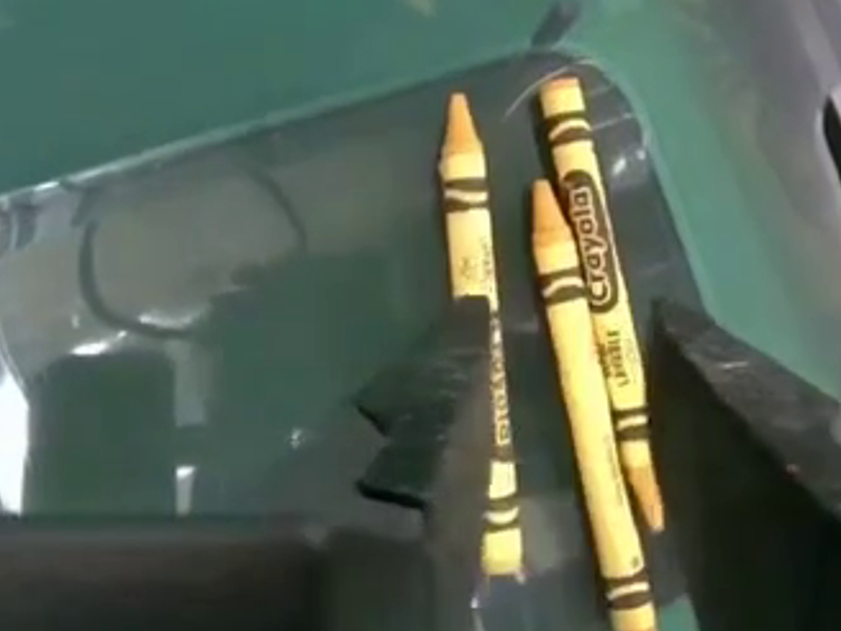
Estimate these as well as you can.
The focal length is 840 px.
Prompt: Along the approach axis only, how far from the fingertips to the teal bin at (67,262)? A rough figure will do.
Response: 4cm

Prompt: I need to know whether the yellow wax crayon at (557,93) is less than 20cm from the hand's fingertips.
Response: yep

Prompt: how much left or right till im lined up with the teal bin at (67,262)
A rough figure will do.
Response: left by 9cm

